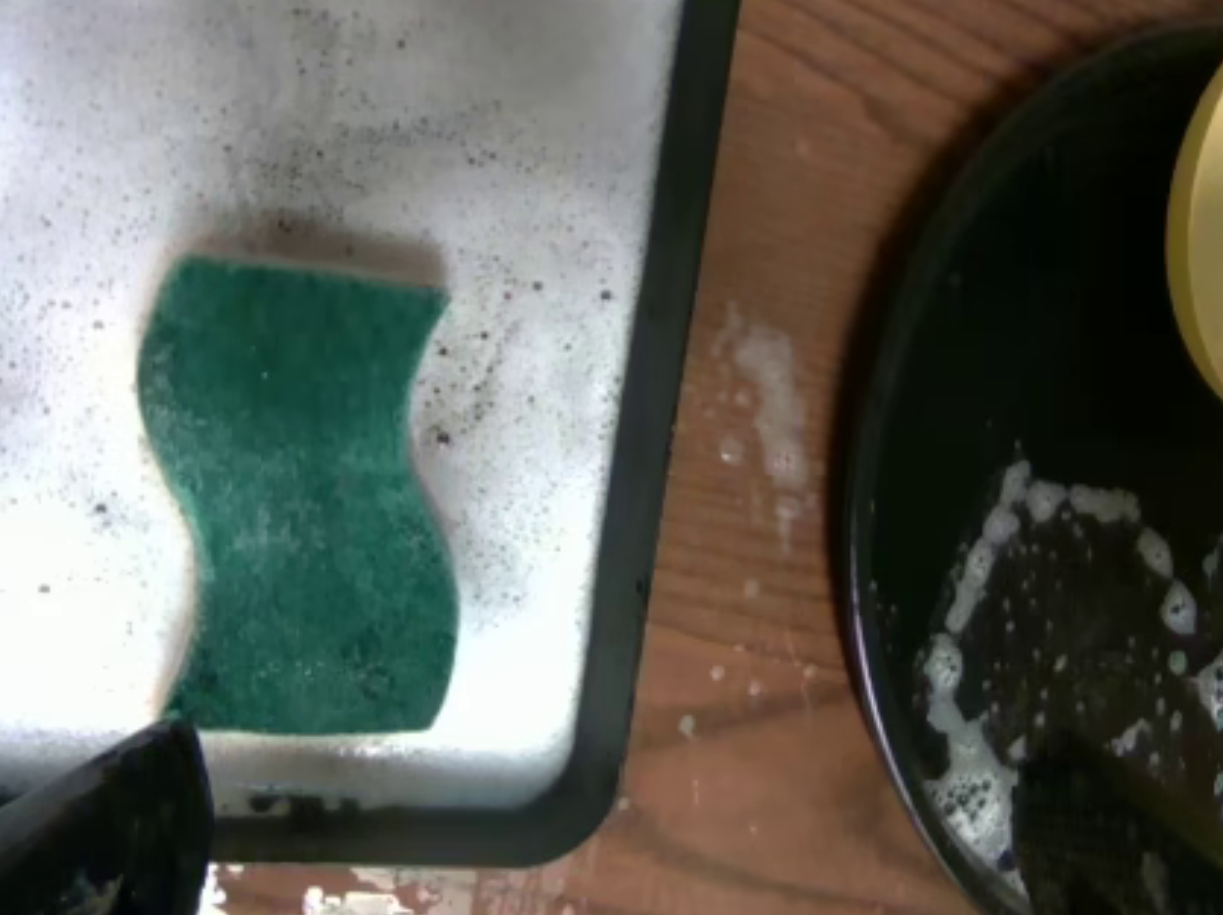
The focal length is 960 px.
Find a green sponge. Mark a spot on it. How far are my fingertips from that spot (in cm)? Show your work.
Where the fingertips would meet: at (603, 778), depth ≈ 9.5 cm
Green sponge: at (277, 356), depth ≈ 23.1 cm
Ahead = object depth - fingertip depth = 23.1 - 9.5 = 13.6 cm
Right of the fingertips ≈ -8.1 cm
Down from the fingertips ≈ -5.4 cm
Total distance = √(ahead² + right² + down²) = √(13.6² + (-8.1)² + (-5.4)²) = 16.7 cm
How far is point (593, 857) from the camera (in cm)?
29.2
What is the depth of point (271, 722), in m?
0.23
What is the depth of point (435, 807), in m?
0.26
